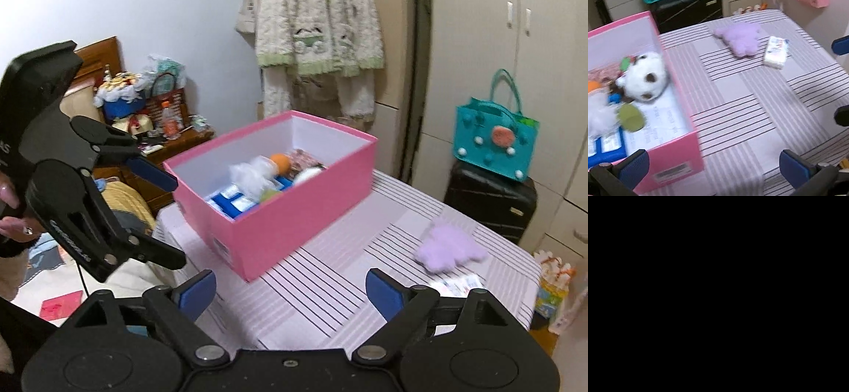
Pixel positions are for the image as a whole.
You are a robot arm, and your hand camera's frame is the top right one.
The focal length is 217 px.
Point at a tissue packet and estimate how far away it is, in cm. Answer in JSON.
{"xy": [776, 51], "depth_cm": 41.0}
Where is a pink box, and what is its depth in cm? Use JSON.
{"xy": [678, 151], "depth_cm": 21.6}
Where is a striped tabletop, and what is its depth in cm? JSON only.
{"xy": [753, 125], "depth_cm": 33.4}
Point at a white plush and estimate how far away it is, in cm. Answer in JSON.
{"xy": [644, 80], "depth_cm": 32.3}
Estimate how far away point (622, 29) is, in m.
0.377
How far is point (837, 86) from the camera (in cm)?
37.3
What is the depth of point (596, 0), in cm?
112.5
